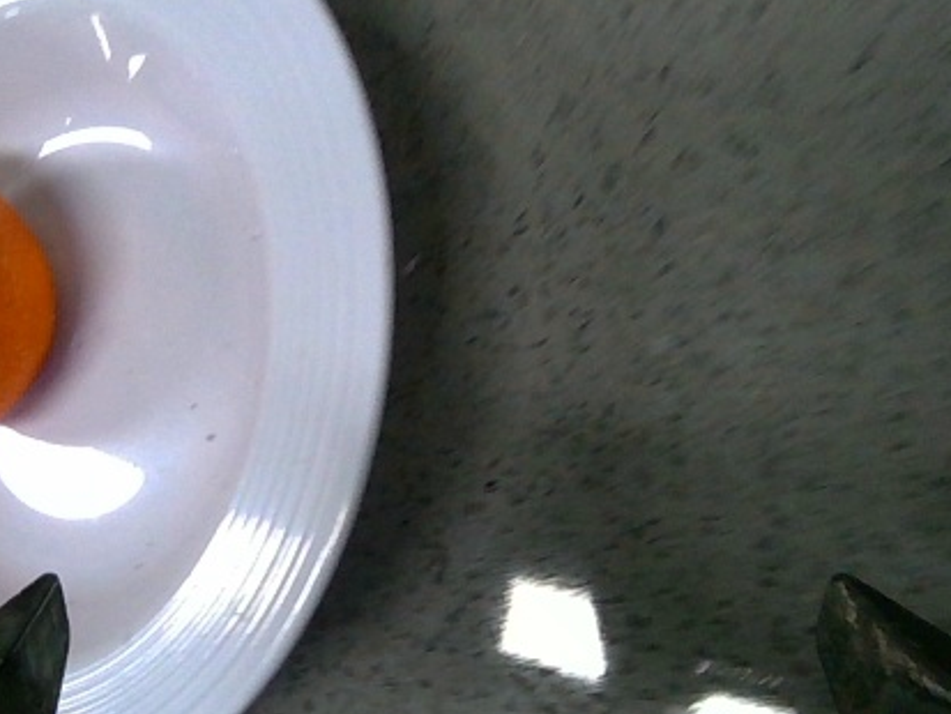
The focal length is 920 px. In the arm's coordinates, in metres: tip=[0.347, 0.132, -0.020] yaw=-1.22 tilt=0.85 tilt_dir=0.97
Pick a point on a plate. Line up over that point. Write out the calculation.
Plate: pixel (95, 38)
Spot straight below the gripper: (636, 568)
Gap right in the image ≈ -0.119 m
Gap up in the image ≈ 0.124 m
Image right, in the arm's axes = (cos(yaw), sin(yaw)) = (cos(-1.22), sin(-1.22)) = (0.344, -0.939)
Image up, in the arm's axes = (-sin(yaw), cos(yaw)) = (0.939, 0.344)
Move = gap right × image right + gap up × image up = -0.119 × (0.344, -0.939) + 0.124 × (0.939, 0.344) = (0.076, 0.154) m
Target = tip + move = (0.347, 0.132) + (0.076, 0.154) = (0.423, 0.286) m
Length of the move = √(0.076² + 0.154²) = 0.172 m
Lined up already (within 0.02 m)? 0.172 ≥ 0.02, so no
